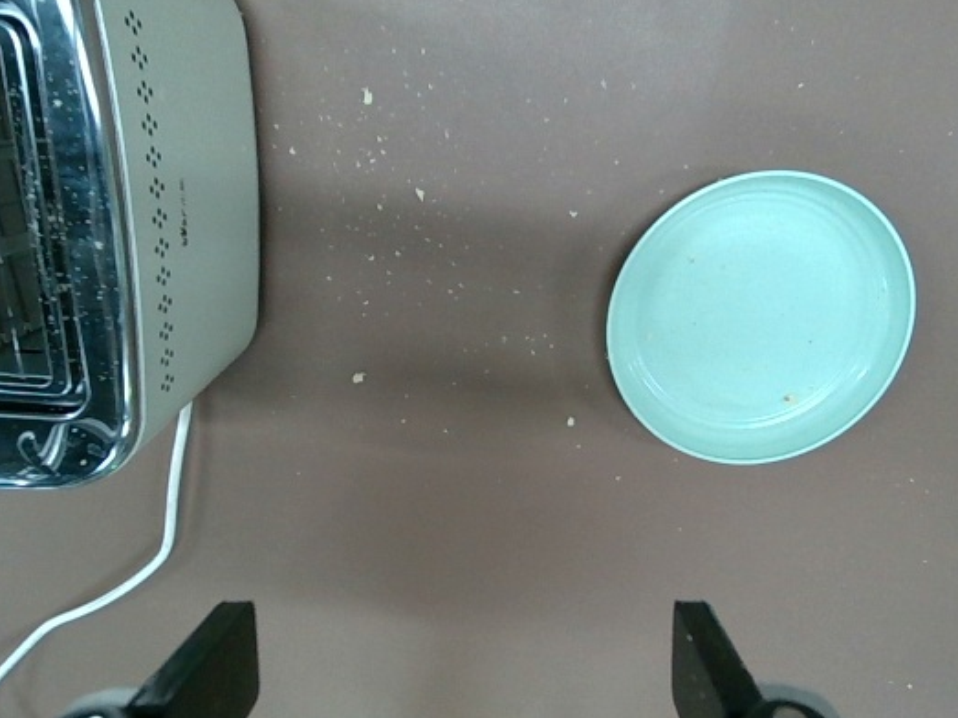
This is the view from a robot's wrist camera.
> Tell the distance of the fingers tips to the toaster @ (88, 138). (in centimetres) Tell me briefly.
Looks like 22.9 cm.
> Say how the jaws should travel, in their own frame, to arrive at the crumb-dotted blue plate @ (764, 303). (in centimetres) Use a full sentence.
Shift 17.9 cm to the right, 6.5 cm up and 31.6 cm forward.
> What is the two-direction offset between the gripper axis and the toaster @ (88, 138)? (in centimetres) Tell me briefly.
You'd move 14.9 cm to the left and 13.2 cm up.
